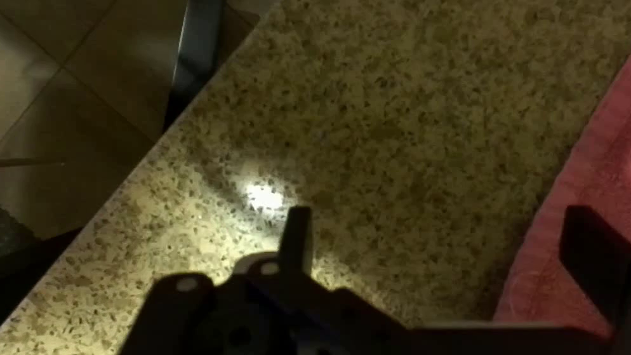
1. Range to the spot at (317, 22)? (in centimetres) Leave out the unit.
19.9
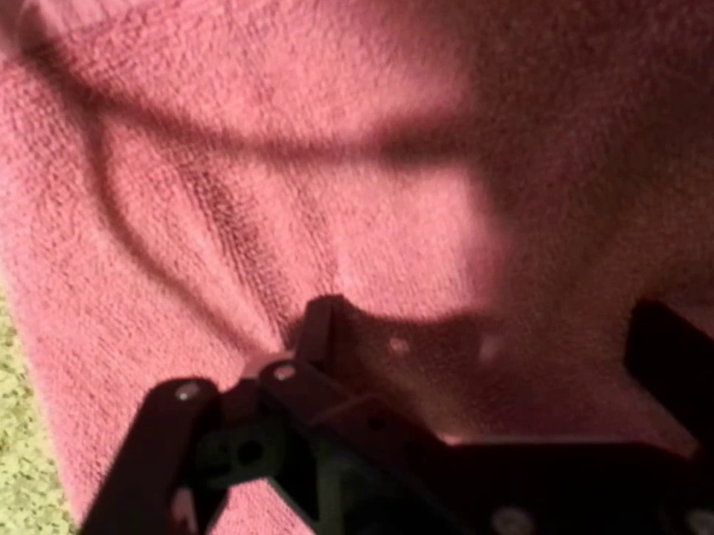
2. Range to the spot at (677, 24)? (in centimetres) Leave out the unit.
12.6
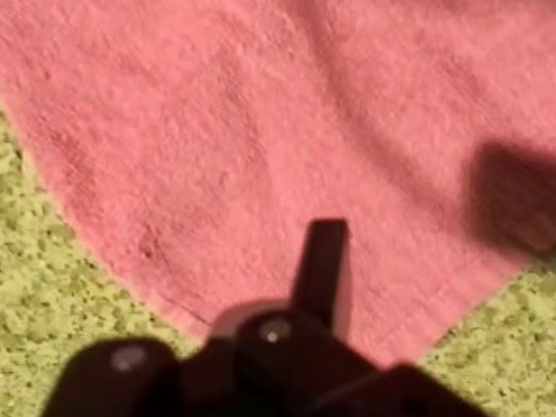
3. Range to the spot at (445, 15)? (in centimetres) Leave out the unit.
23.6
